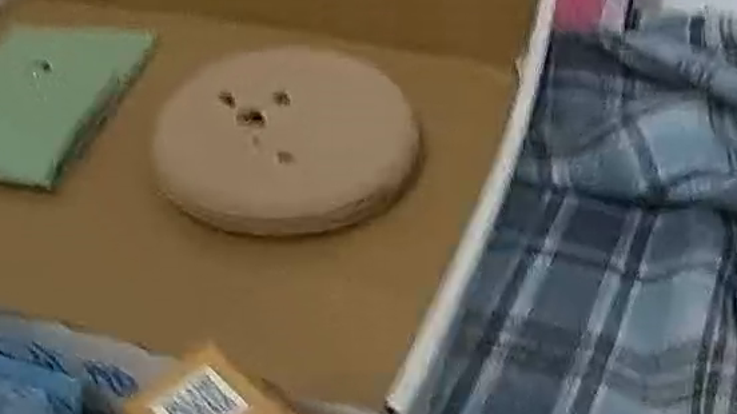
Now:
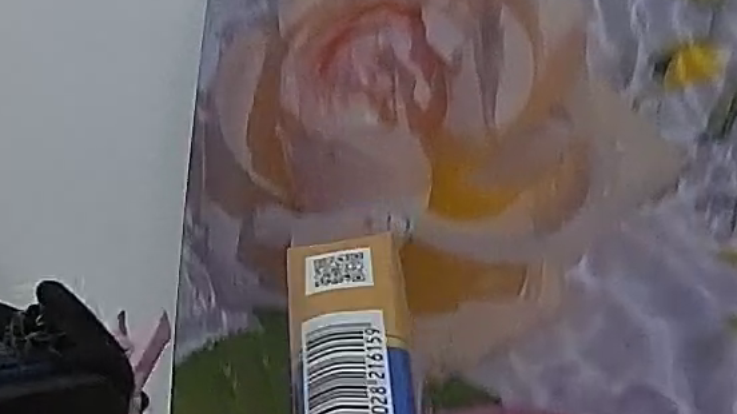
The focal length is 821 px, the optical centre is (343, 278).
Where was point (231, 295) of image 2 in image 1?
out of view
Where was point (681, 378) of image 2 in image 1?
out of view
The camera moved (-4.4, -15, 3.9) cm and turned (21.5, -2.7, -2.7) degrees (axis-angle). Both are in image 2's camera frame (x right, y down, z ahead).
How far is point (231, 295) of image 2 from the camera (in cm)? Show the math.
In image 1: out of view, so can't triangulate
Depth ~ 36.3 cm
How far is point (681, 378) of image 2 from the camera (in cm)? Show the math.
In image 1: out of view, so can't triangulate
Depth ~ 26.3 cm
